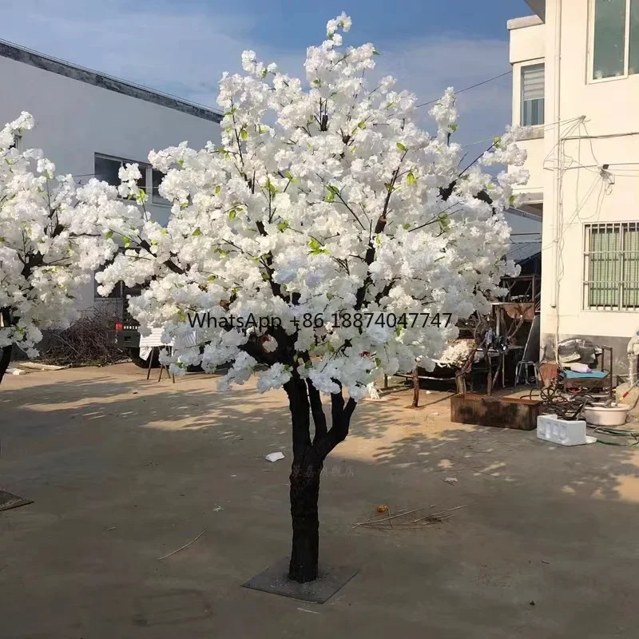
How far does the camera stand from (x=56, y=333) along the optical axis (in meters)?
16.7

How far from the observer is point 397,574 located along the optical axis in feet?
14.5

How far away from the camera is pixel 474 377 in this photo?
12.0m

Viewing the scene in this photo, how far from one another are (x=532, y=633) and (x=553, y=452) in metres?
4.06

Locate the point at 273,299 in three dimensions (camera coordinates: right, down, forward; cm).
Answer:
(-25, -11, 374)

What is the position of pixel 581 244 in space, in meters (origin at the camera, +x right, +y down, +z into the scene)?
(4.25, -1.23, 11.18)

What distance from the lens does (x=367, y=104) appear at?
14.5ft

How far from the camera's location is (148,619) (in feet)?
12.7

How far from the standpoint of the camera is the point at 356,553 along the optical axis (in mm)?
4805

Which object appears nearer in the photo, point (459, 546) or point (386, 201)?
point (386, 201)

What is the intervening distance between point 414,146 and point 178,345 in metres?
1.82

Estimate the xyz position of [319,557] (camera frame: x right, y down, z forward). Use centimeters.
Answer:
(0, 163, 473)

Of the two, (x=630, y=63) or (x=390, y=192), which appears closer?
(x=390, y=192)

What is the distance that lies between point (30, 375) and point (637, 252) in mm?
11754

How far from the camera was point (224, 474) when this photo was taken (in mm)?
6797

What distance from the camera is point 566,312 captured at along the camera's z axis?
11.3 meters

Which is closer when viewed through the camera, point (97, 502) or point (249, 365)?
point (249, 365)

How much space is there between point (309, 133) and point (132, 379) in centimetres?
1015

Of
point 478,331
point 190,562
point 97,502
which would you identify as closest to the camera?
point 190,562

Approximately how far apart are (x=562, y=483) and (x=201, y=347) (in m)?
3.90

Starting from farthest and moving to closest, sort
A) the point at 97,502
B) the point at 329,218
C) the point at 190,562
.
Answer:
the point at 97,502, the point at 190,562, the point at 329,218

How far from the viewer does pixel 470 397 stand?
9188 mm

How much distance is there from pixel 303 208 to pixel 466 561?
2604 millimetres
